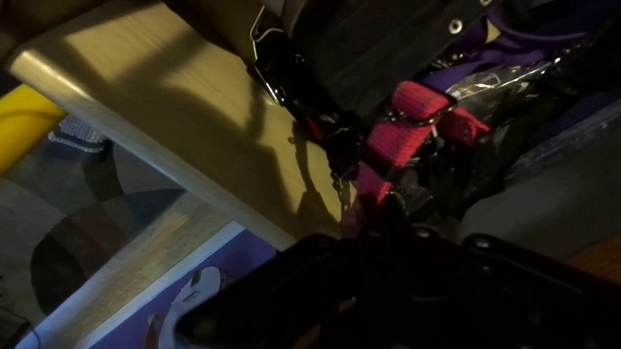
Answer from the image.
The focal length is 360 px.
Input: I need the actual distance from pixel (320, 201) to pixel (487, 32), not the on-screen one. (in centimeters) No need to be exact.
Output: 17
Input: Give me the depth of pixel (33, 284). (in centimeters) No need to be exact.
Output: 159
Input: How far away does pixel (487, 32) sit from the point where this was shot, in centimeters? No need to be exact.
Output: 25
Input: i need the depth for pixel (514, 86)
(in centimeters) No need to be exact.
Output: 27
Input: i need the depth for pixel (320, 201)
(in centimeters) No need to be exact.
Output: 25
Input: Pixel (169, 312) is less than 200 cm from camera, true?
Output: Yes.
